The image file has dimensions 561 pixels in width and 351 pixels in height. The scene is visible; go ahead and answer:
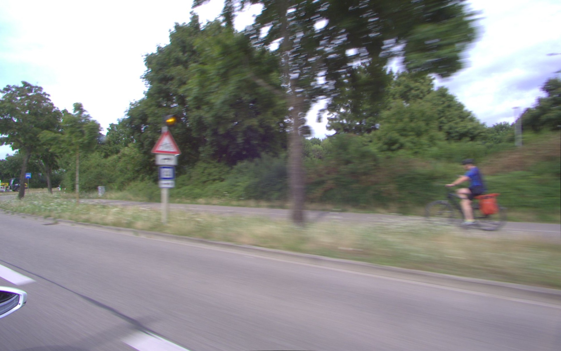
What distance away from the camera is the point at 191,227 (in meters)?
8.03

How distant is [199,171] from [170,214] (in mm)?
7958

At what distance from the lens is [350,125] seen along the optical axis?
36.7m

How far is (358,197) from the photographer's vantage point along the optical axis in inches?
490

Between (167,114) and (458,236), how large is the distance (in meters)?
16.1

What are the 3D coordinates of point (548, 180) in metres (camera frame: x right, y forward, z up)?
(8.64, 9.25, 0.00)

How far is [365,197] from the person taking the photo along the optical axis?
12.1 metres

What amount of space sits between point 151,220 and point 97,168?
27930mm

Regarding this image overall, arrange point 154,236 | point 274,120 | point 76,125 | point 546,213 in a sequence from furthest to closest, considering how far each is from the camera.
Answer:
point 274,120 → point 76,125 → point 546,213 → point 154,236

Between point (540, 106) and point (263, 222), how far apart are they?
2124cm

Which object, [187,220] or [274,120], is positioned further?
[274,120]

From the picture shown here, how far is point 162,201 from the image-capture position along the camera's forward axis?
1891cm

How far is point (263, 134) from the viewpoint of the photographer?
17805mm

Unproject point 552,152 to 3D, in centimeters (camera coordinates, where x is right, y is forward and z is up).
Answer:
(943, 998, 95)

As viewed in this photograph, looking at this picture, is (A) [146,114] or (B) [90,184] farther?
(B) [90,184]

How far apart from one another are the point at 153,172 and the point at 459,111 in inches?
1138

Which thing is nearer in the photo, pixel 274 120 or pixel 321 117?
pixel 321 117

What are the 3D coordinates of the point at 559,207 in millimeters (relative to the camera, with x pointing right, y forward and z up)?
(8582, 8836, -798)

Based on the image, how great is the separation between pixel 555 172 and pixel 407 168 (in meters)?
4.92

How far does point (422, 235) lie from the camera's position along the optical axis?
6426 mm

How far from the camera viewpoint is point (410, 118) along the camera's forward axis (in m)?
24.2

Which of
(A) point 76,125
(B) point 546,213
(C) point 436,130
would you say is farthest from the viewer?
(C) point 436,130

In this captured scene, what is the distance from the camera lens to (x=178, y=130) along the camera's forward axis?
17.4 meters
